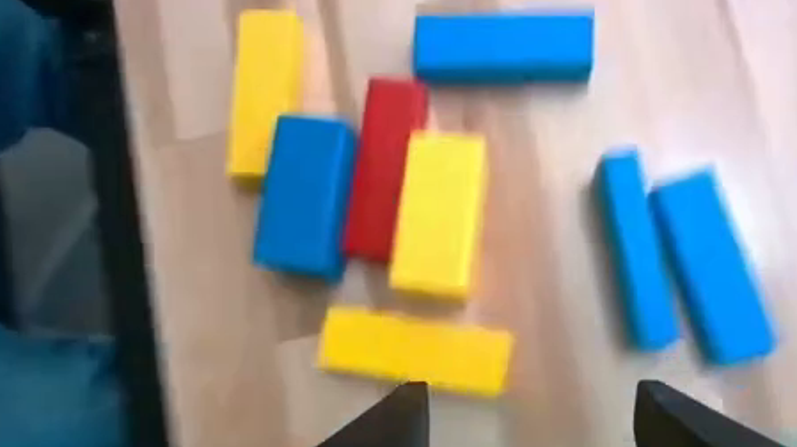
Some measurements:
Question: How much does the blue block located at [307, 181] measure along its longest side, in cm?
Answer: Lengthwise, the blue block located at [307, 181] comes in at around 6.2cm.

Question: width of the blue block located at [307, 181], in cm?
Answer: A gripper closing on the blue block located at [307, 181] needs an opening of about 3.3cm.

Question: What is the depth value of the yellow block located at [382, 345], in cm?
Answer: Along the camera's viewing axis, the yellow block located at [382, 345] is 22.9cm out.

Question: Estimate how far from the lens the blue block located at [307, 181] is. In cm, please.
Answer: The camera sees the blue block located at [307, 181] at a depth of 22.4cm.

